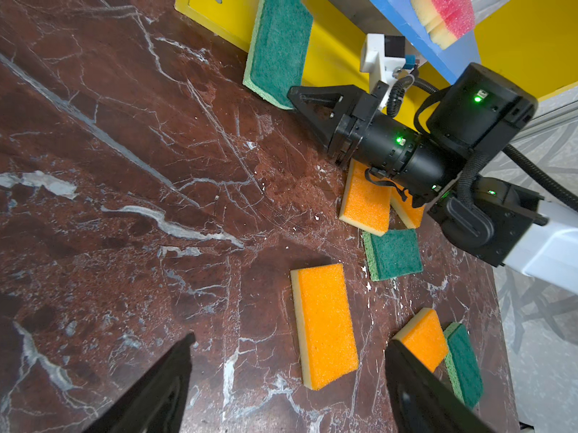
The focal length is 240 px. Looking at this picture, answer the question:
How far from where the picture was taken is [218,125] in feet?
0.905

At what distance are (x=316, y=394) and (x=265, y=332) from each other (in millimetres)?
95

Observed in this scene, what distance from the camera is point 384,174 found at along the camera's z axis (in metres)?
0.285

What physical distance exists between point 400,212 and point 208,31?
0.395m

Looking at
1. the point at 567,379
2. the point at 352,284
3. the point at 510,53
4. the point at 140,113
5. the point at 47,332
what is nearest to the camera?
the point at 47,332

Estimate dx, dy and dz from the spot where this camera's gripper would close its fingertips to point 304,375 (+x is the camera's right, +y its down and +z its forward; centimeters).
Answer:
(1.8, 11.1, 17.2)

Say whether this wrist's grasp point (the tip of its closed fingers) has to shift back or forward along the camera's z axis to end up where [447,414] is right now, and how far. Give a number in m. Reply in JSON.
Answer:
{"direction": "back", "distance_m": 0.034}

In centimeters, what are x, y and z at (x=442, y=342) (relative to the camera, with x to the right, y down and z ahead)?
(25.5, 19.6, 40.5)

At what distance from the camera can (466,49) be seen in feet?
1.367

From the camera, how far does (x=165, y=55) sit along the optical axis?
258 millimetres

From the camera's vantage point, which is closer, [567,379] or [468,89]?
[468,89]

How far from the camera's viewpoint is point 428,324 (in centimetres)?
39.4

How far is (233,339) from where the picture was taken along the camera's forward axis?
235 mm

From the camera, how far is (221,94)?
11.34 inches

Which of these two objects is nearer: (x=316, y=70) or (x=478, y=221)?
(x=478, y=221)

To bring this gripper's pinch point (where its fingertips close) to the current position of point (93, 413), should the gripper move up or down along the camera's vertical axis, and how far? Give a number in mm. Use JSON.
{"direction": "down", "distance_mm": 79}

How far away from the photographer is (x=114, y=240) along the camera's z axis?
0.199 meters

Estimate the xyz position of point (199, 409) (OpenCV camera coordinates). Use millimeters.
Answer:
(-76, 153, 207)

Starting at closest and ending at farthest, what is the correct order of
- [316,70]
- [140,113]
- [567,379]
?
[140,113]
[316,70]
[567,379]

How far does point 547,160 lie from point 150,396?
3.292 ft

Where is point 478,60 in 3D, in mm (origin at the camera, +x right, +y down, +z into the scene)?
(351, -271, 451)

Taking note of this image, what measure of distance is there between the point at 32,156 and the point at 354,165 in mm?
357

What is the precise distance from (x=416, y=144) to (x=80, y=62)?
330mm

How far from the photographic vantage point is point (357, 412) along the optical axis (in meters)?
0.301

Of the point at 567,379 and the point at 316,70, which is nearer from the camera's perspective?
the point at 316,70

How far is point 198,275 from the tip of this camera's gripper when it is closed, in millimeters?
159

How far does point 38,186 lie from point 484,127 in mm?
372
